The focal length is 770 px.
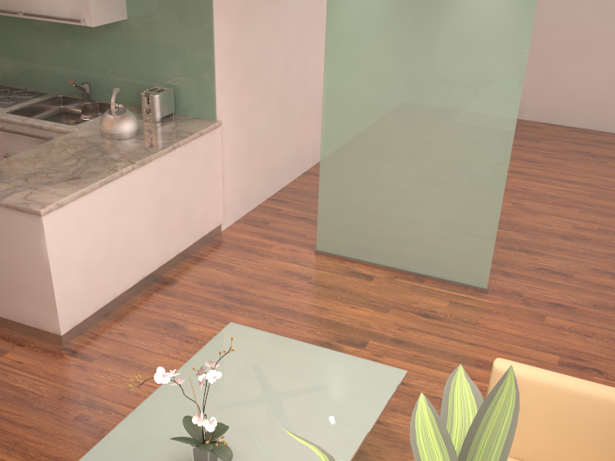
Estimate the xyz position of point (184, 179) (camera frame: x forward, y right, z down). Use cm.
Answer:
(547, -86, -35)

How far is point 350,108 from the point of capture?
533 centimetres

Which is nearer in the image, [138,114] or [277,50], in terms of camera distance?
[138,114]

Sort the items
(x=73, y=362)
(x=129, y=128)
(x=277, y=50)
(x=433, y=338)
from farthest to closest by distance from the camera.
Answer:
1. (x=277, y=50)
2. (x=129, y=128)
3. (x=433, y=338)
4. (x=73, y=362)

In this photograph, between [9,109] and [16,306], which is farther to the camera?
[9,109]

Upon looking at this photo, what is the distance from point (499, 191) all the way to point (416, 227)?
63cm

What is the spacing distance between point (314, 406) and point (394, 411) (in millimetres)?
1026

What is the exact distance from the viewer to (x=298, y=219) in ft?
21.2

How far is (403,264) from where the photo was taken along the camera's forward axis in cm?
558

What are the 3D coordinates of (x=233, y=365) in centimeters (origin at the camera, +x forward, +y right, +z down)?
(347, -34, 62)

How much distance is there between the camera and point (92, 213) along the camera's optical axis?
459cm

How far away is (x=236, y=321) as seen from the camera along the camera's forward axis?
16.1ft

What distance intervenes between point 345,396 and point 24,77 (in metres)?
4.43

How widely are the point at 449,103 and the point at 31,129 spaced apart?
9.65 feet

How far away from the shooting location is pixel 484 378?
440 cm

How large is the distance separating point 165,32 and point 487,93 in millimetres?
2333

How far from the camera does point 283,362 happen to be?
3505mm

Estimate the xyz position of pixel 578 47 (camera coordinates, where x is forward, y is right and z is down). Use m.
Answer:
(8.83, 2.99, -1.99)

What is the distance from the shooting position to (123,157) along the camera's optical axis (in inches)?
196

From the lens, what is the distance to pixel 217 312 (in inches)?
197

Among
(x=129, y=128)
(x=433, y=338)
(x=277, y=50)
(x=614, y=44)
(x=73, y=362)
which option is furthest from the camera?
(x=614, y=44)

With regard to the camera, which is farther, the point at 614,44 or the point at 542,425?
the point at 614,44

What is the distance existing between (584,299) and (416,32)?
2133 mm
